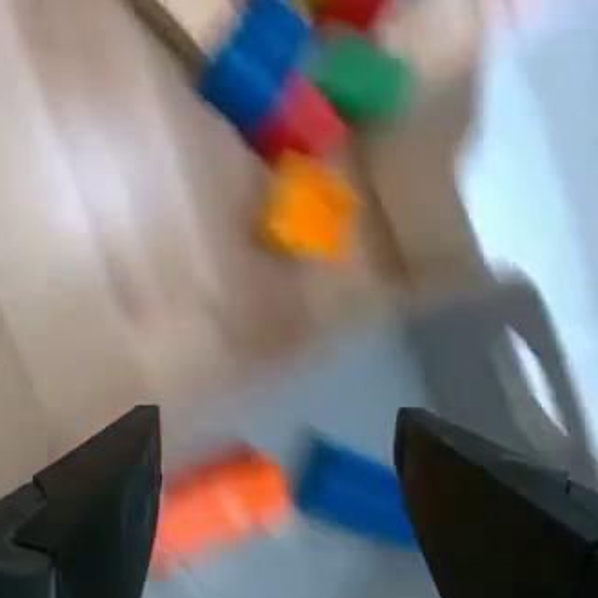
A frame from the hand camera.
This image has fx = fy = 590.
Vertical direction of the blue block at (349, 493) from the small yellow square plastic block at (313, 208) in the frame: down
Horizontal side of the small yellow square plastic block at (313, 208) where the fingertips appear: left
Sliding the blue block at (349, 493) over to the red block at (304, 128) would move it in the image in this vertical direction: up.
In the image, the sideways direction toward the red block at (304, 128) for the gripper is right.
